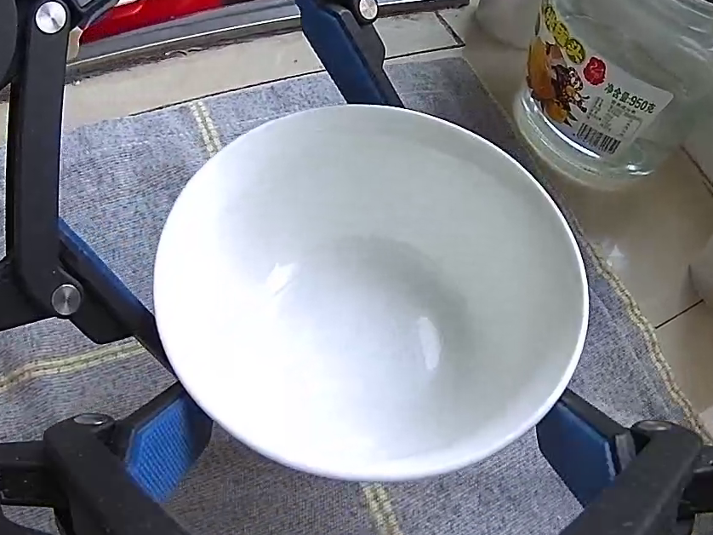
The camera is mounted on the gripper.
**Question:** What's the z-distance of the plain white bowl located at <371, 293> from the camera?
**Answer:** 17.1 cm

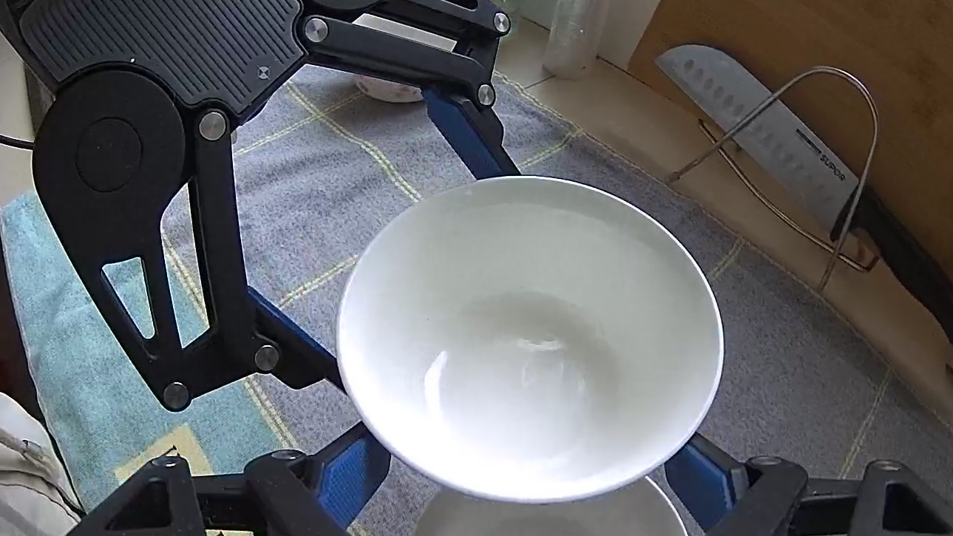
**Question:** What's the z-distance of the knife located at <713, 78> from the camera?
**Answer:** 35.2 cm

